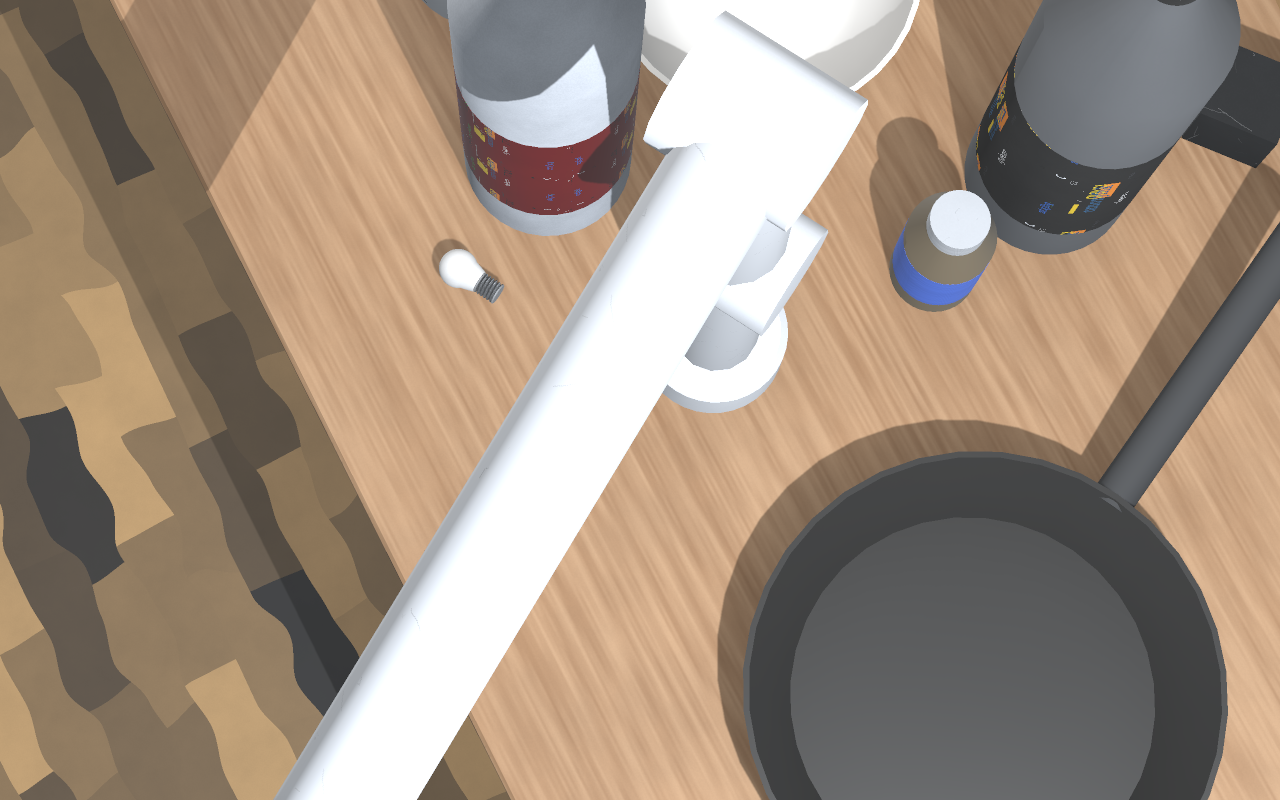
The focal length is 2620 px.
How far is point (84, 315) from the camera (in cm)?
210.5
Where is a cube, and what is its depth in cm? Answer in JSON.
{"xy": [1242, 111], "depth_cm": 135.9}
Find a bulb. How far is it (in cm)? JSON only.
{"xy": [468, 274], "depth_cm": 135.4}
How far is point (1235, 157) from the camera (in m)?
1.395
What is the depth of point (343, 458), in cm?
135.1
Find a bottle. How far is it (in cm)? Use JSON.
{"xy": [943, 250], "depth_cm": 129.3}
